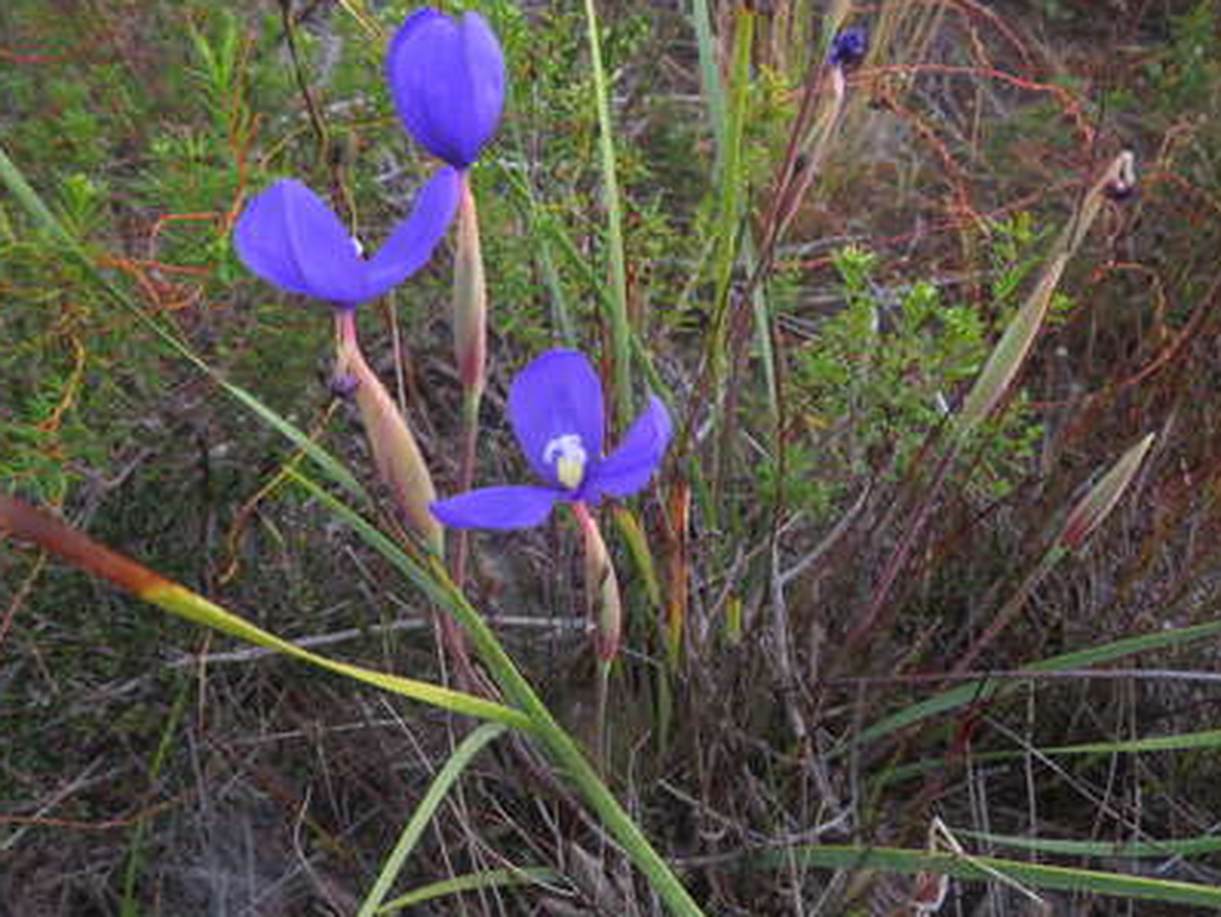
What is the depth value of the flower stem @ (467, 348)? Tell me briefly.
Estimated at 0.333 meters.

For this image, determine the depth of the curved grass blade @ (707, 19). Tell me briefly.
Somewhere near 0.396 meters.

